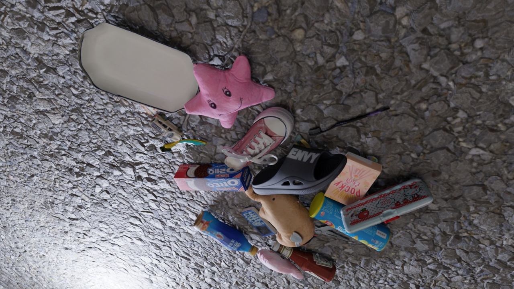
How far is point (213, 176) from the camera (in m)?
0.98
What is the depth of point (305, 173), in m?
0.82
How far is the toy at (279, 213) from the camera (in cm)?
100.6
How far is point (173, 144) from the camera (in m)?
0.96
